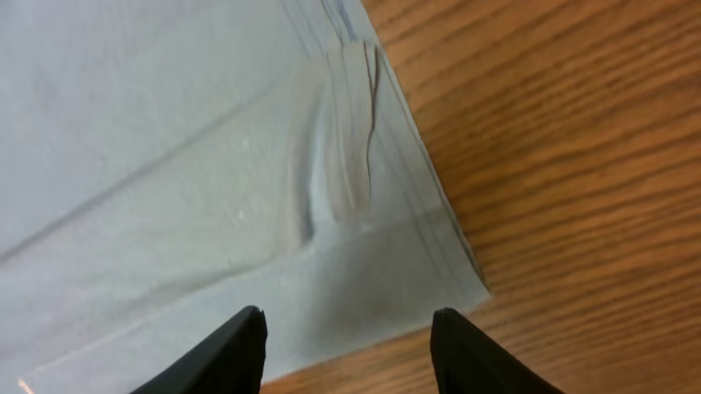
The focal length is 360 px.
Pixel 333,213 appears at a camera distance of 17.2 centimeters.
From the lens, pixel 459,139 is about 15.8 centimeters away.
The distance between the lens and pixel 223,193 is 17.7 centimeters.
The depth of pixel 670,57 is 14.2 centimeters.
